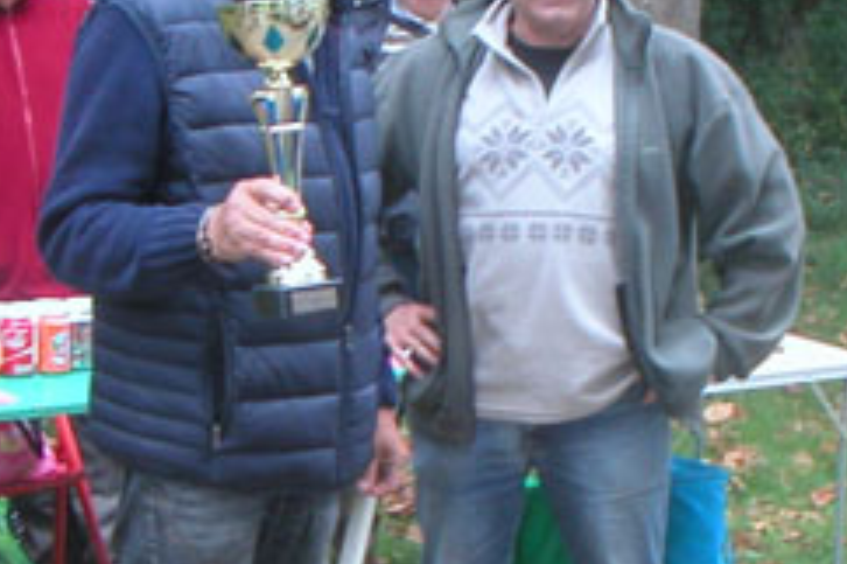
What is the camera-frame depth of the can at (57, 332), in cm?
500.0
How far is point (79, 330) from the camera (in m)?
5.043
